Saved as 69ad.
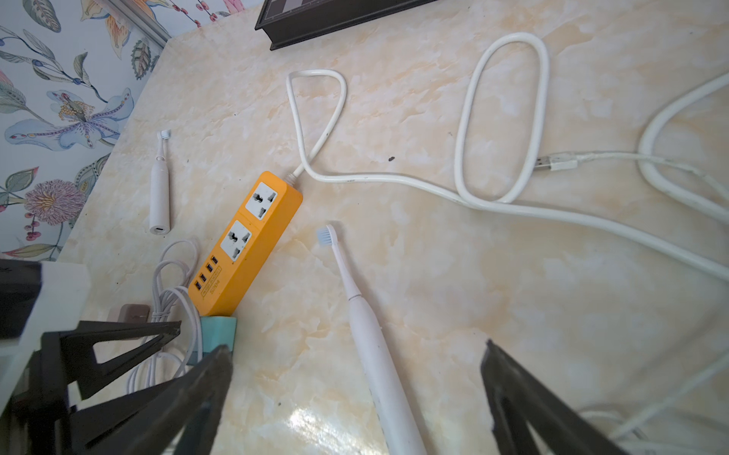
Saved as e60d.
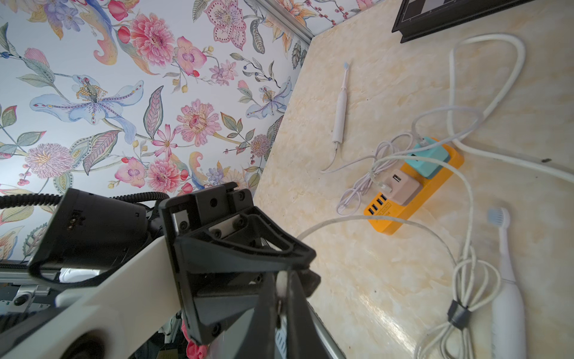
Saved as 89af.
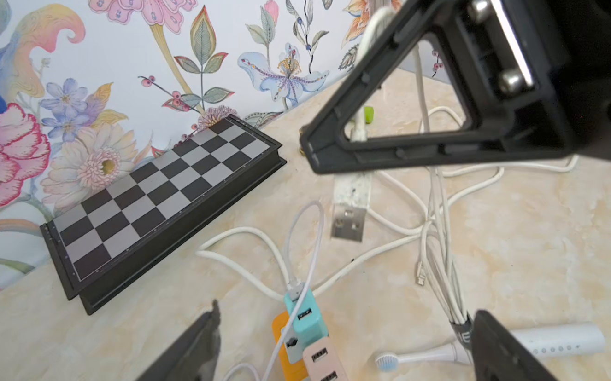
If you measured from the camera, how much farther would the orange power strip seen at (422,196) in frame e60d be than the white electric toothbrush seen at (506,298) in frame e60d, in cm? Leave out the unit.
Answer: 9.0
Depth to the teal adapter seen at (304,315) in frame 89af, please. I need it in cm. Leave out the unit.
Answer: 28.6
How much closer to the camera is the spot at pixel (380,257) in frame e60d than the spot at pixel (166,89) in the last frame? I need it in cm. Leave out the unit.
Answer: 17.4
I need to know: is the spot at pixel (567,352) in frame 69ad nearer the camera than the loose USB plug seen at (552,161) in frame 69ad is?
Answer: yes
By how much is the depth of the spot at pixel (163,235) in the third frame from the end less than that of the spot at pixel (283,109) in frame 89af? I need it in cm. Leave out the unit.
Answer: 30.2
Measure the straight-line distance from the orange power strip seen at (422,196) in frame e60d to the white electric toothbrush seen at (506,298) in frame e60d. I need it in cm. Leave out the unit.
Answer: 13.0
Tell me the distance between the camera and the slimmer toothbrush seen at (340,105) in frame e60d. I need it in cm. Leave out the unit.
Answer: 51.2
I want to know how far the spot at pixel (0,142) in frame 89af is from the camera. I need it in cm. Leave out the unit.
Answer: 43.2
